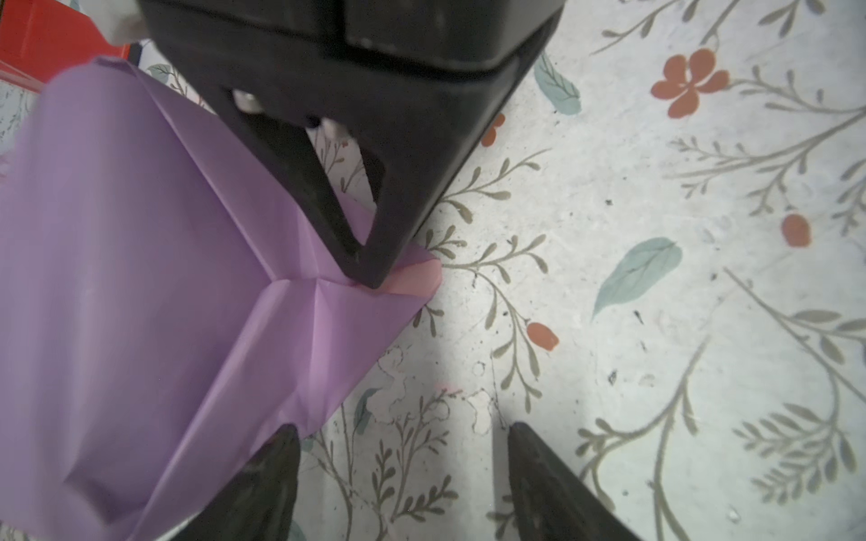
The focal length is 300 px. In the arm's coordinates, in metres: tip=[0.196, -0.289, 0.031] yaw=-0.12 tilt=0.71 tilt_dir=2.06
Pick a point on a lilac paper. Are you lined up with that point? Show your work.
Lilac paper: at (191, 329)
Spot straight below the gripper: (436, 412)
Offset right in the image: about -0.062 m
Offset up in the image: about 0.034 m
Image right, in the arm's axes = (cos(yaw), sin(yaw)) = (cos(-0.12), sin(-0.12)) = (0.993, -0.120)
Image up, in the arm's axes = (-sin(yaw), cos(yaw)) = (0.120, 0.993)
Move = offset right * image right + offset up * image up = -0.062 * (0.993, -0.120) + 0.034 * (0.120, 0.993) = (-0.057, 0.041) m
Goal = tip + move = (0.196, -0.289) + (-0.057, 0.041) = (0.139, -0.248) m
Distance to move = sqrt((-0.057)^2 + 0.041^2) = 0.070 m
Lined up (within 0.02 m)? 0.070 >= 0.02, so no
